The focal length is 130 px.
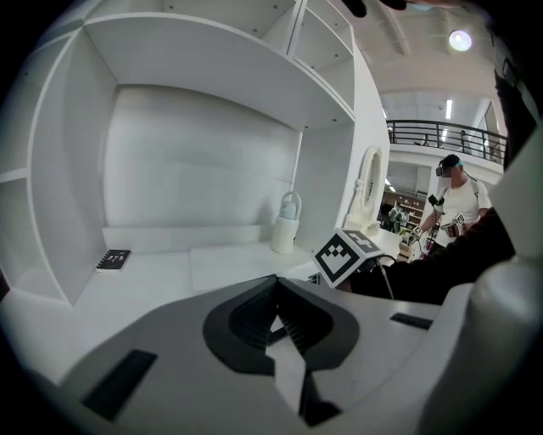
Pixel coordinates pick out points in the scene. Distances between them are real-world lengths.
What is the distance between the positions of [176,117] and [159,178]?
190 mm

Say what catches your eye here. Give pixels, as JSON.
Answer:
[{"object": "person", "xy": [456, 204]}]

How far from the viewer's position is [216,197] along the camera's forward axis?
414mm

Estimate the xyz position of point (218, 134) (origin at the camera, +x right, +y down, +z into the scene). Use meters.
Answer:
(-0.177, -0.267, 0.352)

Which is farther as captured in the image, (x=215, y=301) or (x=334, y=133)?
(x=334, y=133)

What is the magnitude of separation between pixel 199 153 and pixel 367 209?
149.3cm

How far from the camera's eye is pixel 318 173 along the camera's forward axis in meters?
0.447

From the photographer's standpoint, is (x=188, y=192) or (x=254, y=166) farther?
(x=254, y=166)

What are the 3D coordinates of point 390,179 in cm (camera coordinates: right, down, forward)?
(501.2, -162.6, 425.6)

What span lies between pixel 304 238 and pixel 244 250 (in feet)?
0.786

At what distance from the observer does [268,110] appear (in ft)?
1.205

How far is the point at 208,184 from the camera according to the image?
15.20 inches

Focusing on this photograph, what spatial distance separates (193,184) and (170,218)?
134mm

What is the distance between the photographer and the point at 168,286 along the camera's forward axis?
24.0 centimetres

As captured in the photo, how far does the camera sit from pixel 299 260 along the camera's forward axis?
435 millimetres

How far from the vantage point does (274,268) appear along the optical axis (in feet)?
1.199

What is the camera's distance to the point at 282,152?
1.635ft

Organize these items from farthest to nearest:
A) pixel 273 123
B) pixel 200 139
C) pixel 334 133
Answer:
1. pixel 273 123
2. pixel 334 133
3. pixel 200 139
